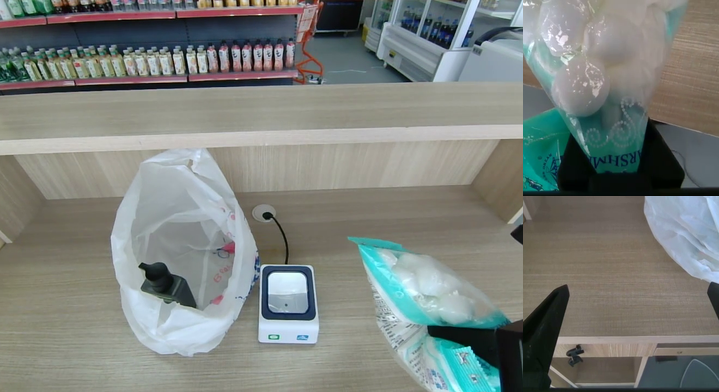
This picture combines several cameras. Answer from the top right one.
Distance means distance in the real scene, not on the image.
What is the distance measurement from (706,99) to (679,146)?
871 millimetres

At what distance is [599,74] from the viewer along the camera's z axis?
0.063 metres

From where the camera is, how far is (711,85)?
0.301m

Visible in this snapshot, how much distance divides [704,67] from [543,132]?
28.1 centimetres

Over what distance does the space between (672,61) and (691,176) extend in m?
0.987

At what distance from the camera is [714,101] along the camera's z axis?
0.989 feet

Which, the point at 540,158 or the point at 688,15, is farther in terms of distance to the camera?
the point at 688,15

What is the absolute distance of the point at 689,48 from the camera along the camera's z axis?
30.6 cm

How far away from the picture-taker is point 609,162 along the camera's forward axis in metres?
0.072

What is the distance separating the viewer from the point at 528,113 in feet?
3.863

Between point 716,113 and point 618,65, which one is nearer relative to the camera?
point 618,65

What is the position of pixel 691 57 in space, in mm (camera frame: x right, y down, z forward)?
(111, -64, 306)

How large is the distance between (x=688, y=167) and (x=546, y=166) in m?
1.152

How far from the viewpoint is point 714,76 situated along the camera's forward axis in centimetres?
30.0

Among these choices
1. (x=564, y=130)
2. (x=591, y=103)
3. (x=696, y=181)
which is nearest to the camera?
(x=591, y=103)

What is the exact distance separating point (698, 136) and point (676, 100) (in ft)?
2.854

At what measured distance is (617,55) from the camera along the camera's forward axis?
0.213 feet

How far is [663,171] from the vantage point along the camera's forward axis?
74 millimetres

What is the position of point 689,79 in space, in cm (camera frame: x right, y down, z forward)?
(10.8, -3.0, 30.6)

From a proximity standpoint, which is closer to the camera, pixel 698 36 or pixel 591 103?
pixel 591 103

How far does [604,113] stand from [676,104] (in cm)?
25.9

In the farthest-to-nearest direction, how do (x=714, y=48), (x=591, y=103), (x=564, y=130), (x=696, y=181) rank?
(x=696, y=181) > (x=714, y=48) > (x=564, y=130) > (x=591, y=103)

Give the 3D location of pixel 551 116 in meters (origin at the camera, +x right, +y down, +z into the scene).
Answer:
(-0.038, 0.010, 0.093)
